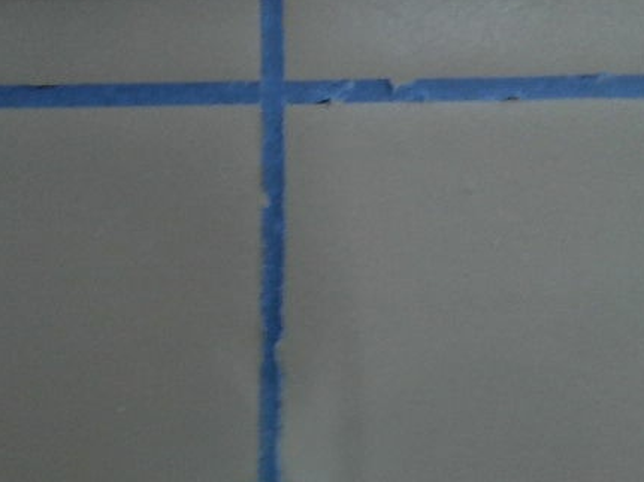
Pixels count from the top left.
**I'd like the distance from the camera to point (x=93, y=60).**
I'd estimate 0.284m.

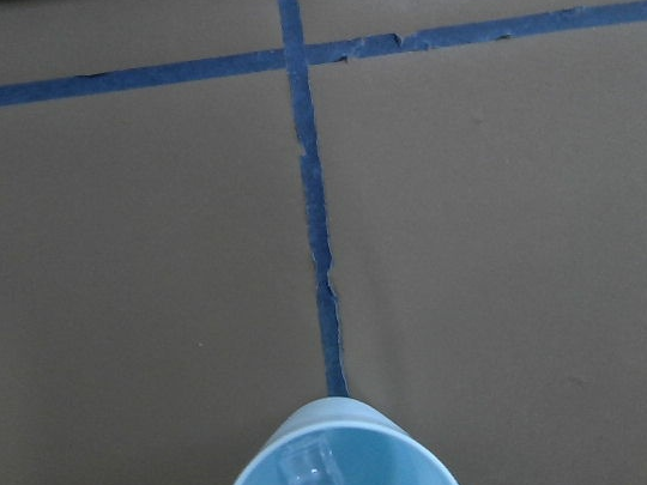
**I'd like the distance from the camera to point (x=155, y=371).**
I'd estimate 0.248m.

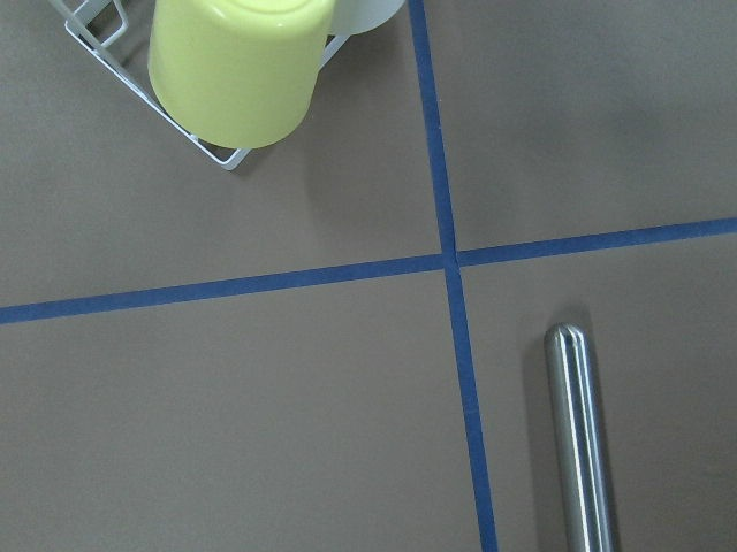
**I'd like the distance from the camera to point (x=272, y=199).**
I'd estimate 0.330m.

